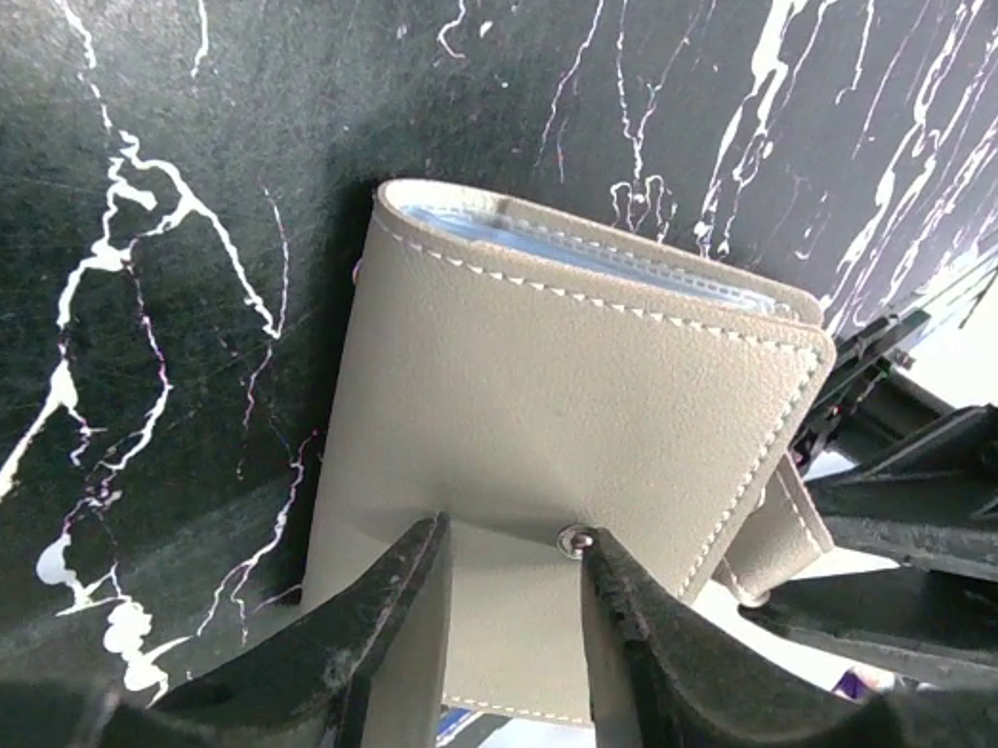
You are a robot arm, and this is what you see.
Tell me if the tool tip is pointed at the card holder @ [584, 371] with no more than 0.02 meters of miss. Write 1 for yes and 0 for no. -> 0
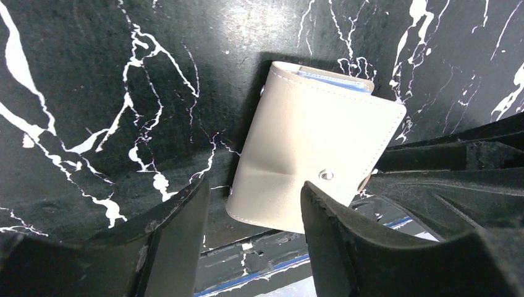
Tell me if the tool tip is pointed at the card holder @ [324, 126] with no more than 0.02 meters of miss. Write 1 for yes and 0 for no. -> 0
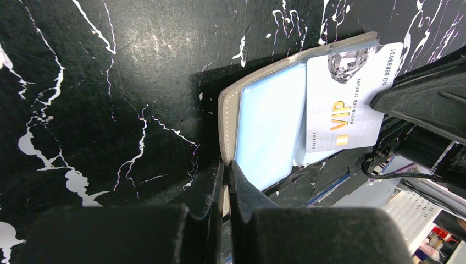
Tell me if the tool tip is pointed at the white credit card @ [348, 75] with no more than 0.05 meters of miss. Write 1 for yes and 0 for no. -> 0
